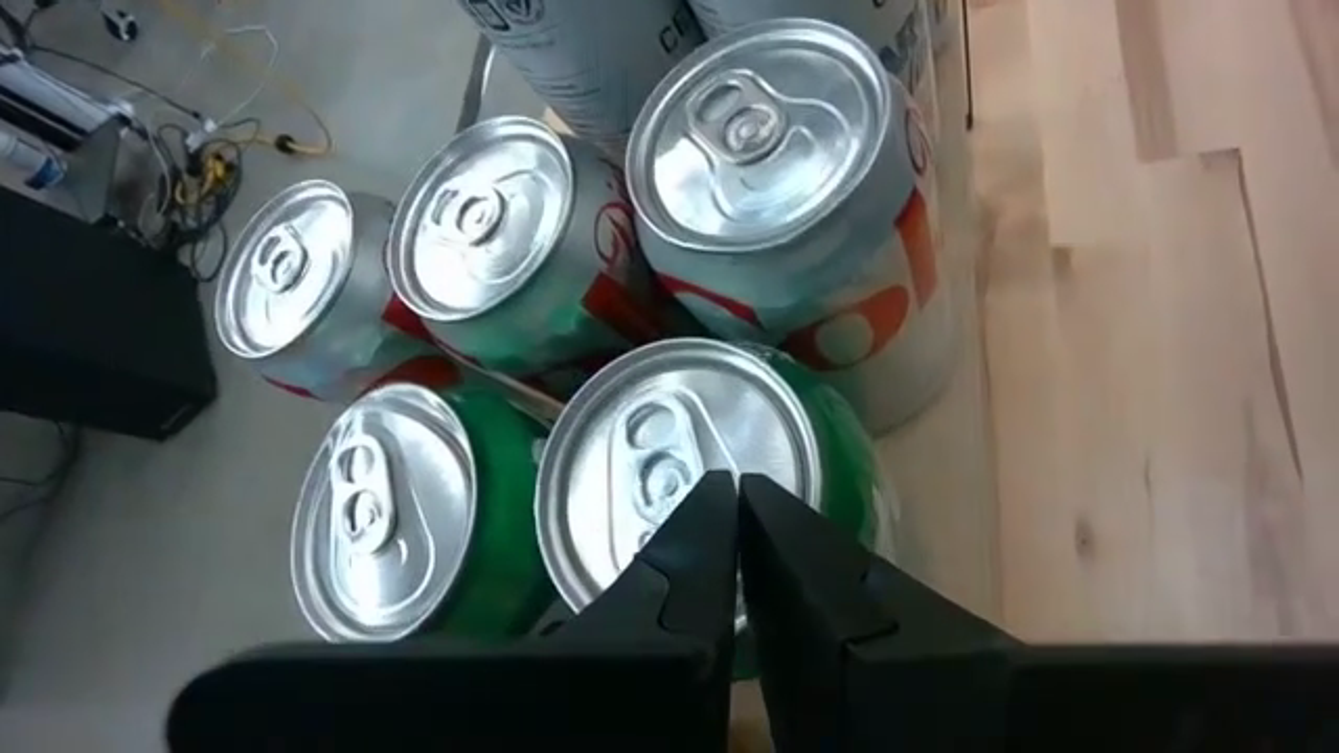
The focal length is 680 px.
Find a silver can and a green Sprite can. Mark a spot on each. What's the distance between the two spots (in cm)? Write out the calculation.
Silver can: at (779, 149), depth ≈ 12.8 cm
Green Sprite can: at (699, 406), depth ≈ 12.0 cm
Difference in the image plane ≈ 5.1 cm
Depth difference = 12.8 - 12.0 = 0.8 cm
Total distance = sqrt(difference in the image plane^2 + depth difference^2) = sqrt(5.1^2 + 0.8^2) = 5.2 cm
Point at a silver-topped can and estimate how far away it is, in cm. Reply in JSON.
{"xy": [314, 321], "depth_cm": 17.4}
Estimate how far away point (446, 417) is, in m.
0.142
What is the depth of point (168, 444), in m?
2.039
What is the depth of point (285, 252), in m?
0.186
